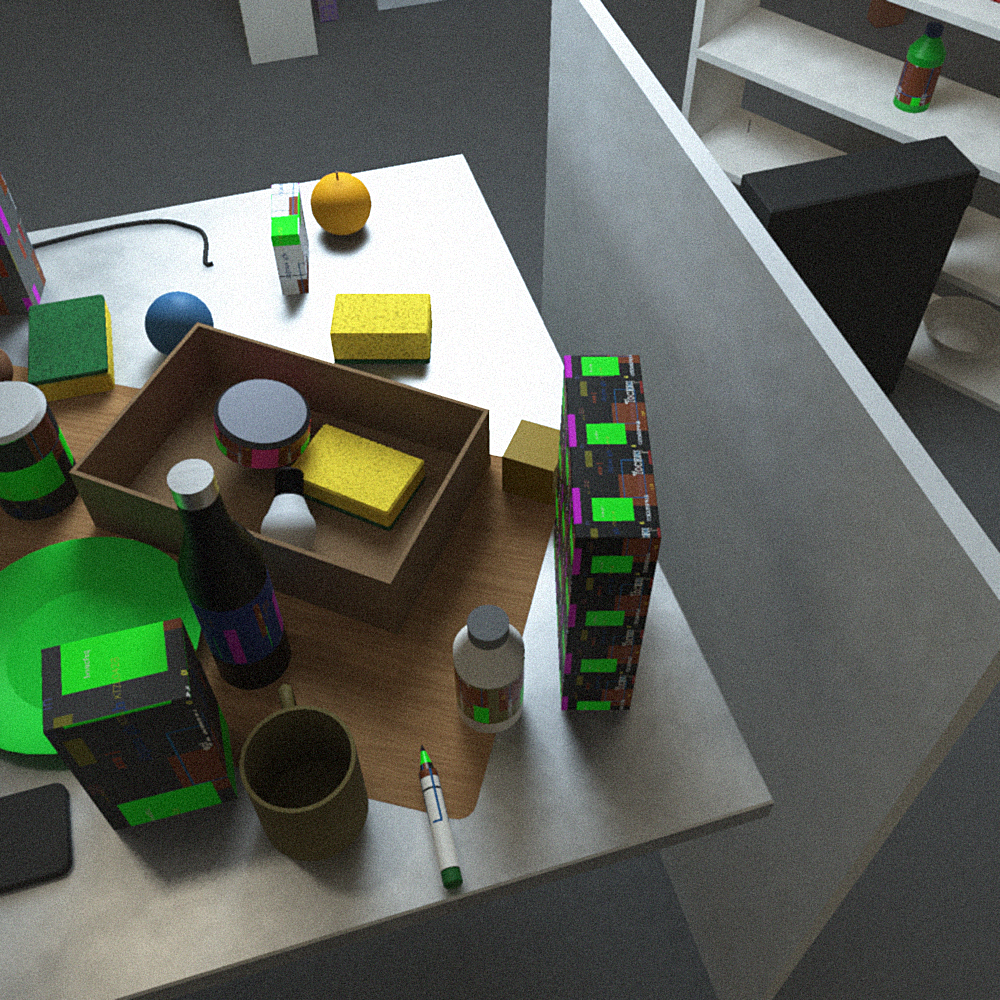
Question: Give me the range from the camera to the box at column 138, row 723.
Answer: ~0.700 metres

Question: What distance separates the sponge at column 71, row 348 from the camera?
Answer: ~1.077 metres

Question: Which one's nearer, the point at column 3, row 905 or the point at column 26, row 633?
Answer: the point at column 3, row 905

Question: Of the two, the point at column 54, row 9 and the bottle at column 227, row 582, which is closest to the camera?
Answer: the bottle at column 227, row 582

Question: distance from camera to the point at column 159, row 717?
Answer: ~0.701 metres

Question: Quick one: the point at column 967, row 95 or the point at column 90, row 580, which is farther out from the camera?
Answer: the point at column 967, row 95

